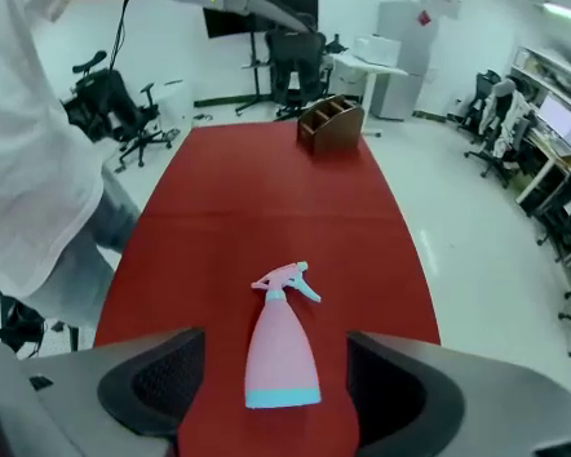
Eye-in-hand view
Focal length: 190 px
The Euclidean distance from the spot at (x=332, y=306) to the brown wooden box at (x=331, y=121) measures 43.5 centimetres.
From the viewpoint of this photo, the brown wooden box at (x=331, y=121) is 46.4 centimetres away.
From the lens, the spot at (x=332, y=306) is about 29.6 centimetres away.
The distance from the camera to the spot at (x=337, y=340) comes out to 26.3 centimetres.
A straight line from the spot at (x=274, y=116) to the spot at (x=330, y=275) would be 238.4 centimetres long.
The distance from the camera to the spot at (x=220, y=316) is 28.1 centimetres.
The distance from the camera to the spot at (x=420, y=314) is 28.1 centimetres.
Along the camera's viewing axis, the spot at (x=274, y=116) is 221.1 centimetres out.
